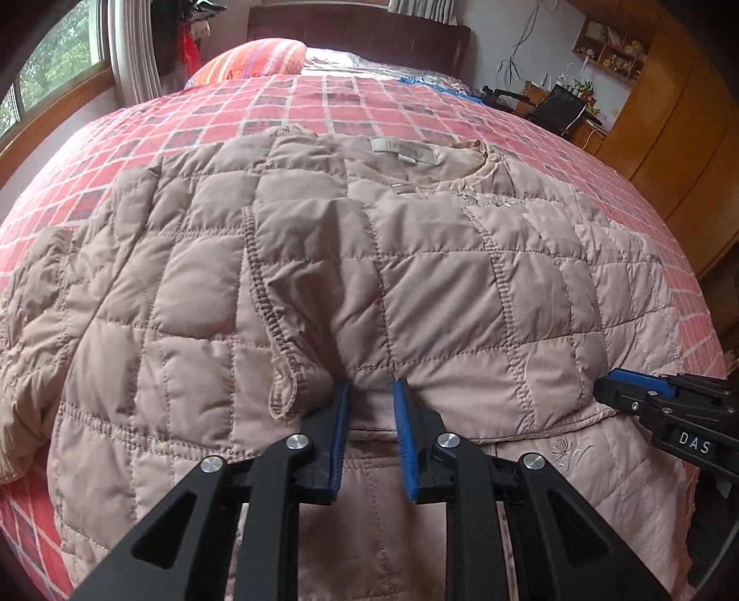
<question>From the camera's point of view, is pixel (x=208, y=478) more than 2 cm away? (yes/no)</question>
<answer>yes</answer>
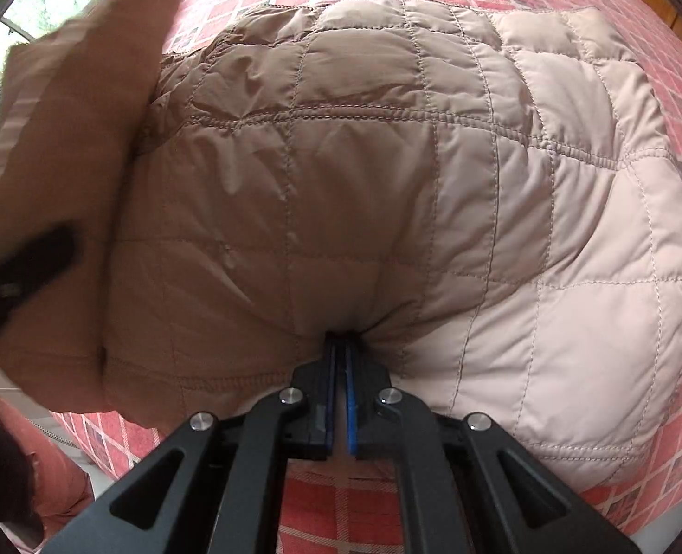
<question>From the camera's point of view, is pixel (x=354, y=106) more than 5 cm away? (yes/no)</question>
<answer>yes</answer>
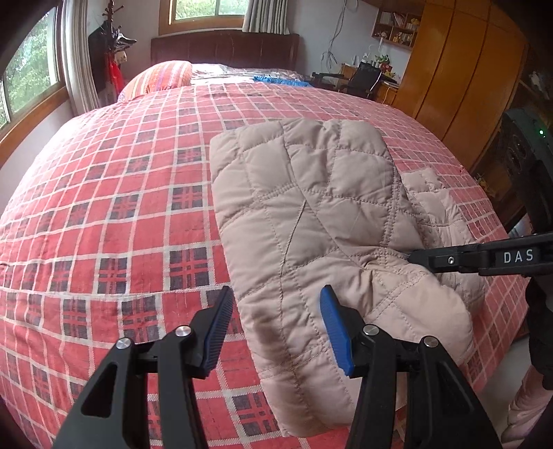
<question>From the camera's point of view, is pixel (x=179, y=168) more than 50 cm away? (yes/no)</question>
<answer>no</answer>
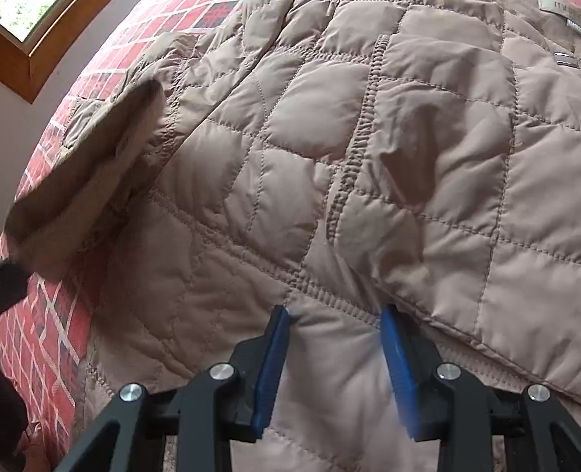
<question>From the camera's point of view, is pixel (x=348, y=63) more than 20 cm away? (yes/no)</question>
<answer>no</answer>
